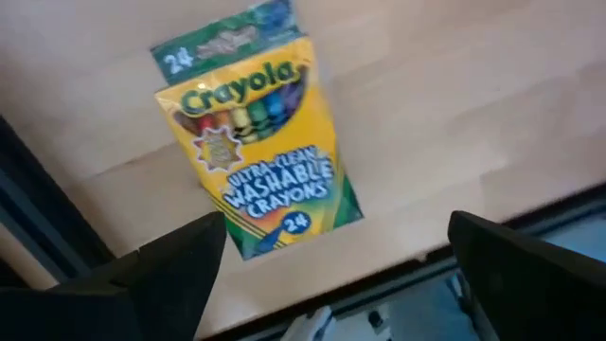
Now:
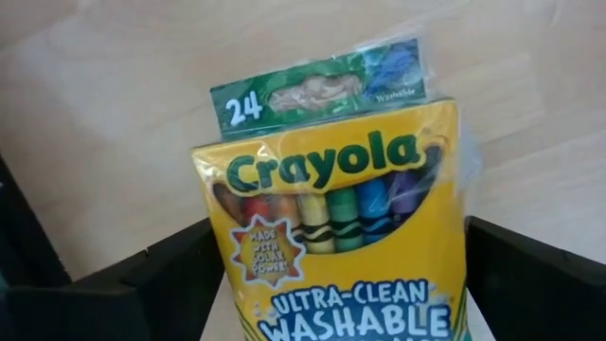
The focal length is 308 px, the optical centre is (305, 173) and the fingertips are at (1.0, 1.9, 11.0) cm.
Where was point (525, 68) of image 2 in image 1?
[377, 23]
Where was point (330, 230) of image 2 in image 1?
[253, 127]
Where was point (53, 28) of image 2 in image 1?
out of view
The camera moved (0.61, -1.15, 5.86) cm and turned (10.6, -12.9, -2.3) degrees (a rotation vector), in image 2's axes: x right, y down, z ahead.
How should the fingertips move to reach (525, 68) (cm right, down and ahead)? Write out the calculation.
Same point in image 1: (377, 23)
Lens distortion: small
Without the rotation = (377, 23) rotated by (-10.6, 12.9, 2.3) degrees = (453, 84)
Disparity in x = 453 - 525 = -72 px
Pixels from centre = 453 - 305 = 148 px
Depth = (focal length * move right - pixels from centre * move ahead) / disparity = (308 * 0.61 - 148 * 5.86) / (-72) = (187.88 - 867.28) / (-72) = -679.4 / (-72) = 9.4 cm
Right of the camera: about 6.9 cm
Down from the camera: about -3.3 cm
Offset = (right, down, depth) - fingertips = (6.9, -3.3, 9.4) - (1.0, 1.9, 11.0) = (5.9, -5.2, -1.6) cm
If I closed now, would that point be between the fingertips? no
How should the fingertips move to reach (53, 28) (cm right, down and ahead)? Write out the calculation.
Same point in image 1: out of view, so can't triangulate
Depth by eye: about 10.6 cm
Right of the camera = (x - centre x) * depth / focal length = (53 - 305) * 10.6 / 308 = -8.7 cm
Down from the camera = (y - centre y) * depth / focal length = (28 - 173) * 10.6 / 308 = -5.0 cm
Offset = (right, down, depth) - fingertips = (-8.7, -5.0, 10.6) - (1.0, 1.9, 11.0) = (-9.7, -6.9, -0.4) cm
If I closed now, would that point be between the fingertips? no
